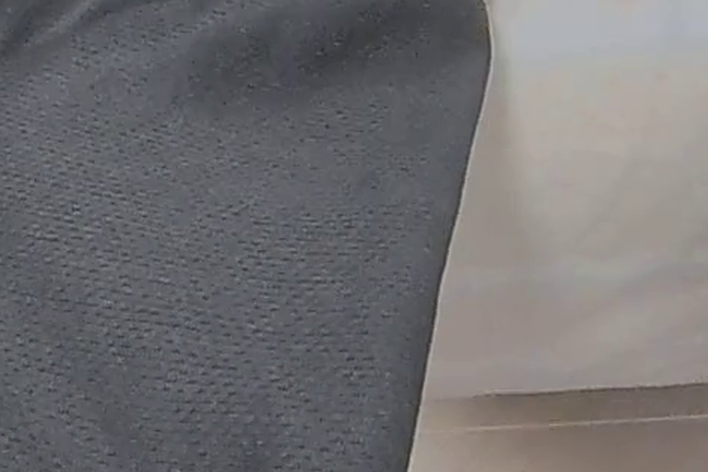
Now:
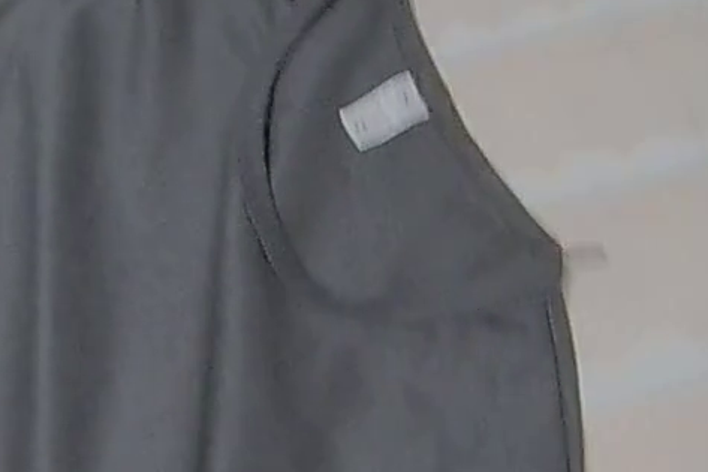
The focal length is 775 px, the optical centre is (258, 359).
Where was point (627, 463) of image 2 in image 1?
out of view
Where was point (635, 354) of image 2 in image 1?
out of view
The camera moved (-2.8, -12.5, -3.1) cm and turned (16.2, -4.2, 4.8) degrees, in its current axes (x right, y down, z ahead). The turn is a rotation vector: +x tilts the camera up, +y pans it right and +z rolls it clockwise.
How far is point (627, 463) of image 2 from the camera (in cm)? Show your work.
In image 1: out of view, so can't triangulate
Depth by eye: about 22.2 cm
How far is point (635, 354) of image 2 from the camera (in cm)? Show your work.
In image 1: out of view, so can't triangulate
Depth by eye: about 23.2 cm
